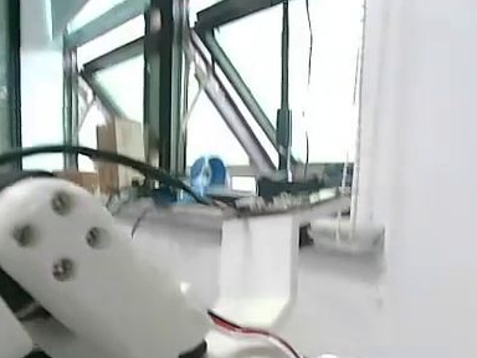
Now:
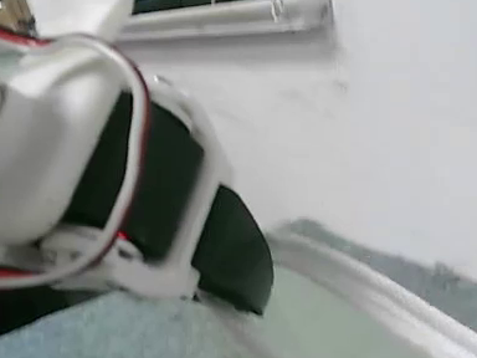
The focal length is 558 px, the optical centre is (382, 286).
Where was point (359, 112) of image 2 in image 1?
[391, 326]
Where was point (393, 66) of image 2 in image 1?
[428, 297]
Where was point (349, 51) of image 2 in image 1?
[392, 277]
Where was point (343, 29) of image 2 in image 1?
[391, 259]
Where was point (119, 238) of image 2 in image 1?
out of view
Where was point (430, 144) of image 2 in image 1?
out of view
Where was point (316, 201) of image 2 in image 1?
out of view
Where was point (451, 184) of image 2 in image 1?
out of view
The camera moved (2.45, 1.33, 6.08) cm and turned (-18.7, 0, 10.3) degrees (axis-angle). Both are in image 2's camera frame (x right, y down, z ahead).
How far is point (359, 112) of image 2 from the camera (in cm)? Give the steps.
Match in image 1: (391, 326)
Lens distortion: small
Corrected for the turn = (391, 326) rotated by (18.7, 0, -10.3) degrees = (382, 139)
Shift in y = 139 - 112 = 27 px
Pixels from centre = 139 - 286 = -147 px
Depth = (focal length · move down - pixels from centre · move ahead) / shift = (558 · 1.33 - (-147) · 6.08) / 27 = (742.14 - (-893.76)) / 27 = 1635.9 / 27 = 60.6 cm
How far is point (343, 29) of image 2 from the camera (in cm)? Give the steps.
Match in image 1: (391, 259)
Lens distortion: small
Corrected for the turn = (391, 259) rotated by (18.7, 0, -10.3) degrees = (369, 66)
Shift in y = 66 - 29 = 37 px
Pixels from centre = 66 - 286 = -220 px
Depth = (focal length · move down - pixels from centre · move ahead) / shift = (558 · 1.33 - (-220) · 6.08) / 37 = (742.14 - (-1337.6)) / 37 = 2079.74 / 37 = 56.2 cm
